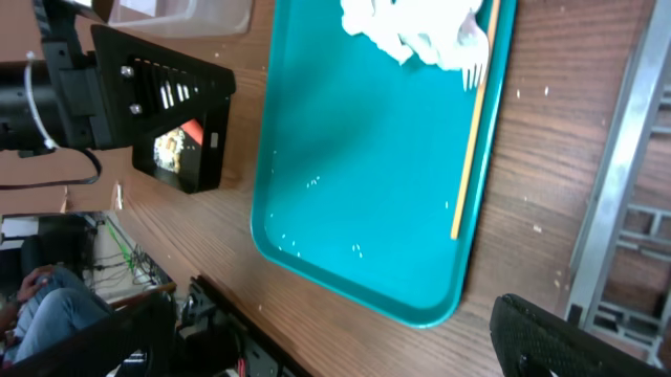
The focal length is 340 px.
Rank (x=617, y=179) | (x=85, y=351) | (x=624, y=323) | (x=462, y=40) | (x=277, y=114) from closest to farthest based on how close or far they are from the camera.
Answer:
(x=85, y=351) < (x=617, y=179) < (x=624, y=323) < (x=462, y=40) < (x=277, y=114)

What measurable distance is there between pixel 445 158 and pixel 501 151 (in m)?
0.05

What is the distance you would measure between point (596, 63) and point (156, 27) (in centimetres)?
58.7

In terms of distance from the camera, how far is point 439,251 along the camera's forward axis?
1.070 feet

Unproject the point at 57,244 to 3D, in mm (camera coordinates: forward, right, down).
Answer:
(3242, -2649, 554)

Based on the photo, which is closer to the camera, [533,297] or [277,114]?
[533,297]

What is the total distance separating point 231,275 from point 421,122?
0.39m

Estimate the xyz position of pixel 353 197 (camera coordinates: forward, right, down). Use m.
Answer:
(0.389, 0.024, 0.012)

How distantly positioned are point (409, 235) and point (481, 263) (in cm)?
7.2

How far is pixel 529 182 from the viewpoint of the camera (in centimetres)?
28.1

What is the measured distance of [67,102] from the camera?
0.641 ft

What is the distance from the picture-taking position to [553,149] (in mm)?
270

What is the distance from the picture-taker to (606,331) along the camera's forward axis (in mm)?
239

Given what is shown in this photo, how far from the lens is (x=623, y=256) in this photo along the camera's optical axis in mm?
237

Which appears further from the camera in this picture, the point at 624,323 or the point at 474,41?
the point at 474,41

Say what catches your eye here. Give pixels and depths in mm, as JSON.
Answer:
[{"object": "rack wall", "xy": [629, 157], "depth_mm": 164}, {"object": "fork", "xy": [476, 54], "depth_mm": 290}]

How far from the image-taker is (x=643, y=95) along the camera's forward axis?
16.1 centimetres

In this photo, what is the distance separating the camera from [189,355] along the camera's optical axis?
419 millimetres
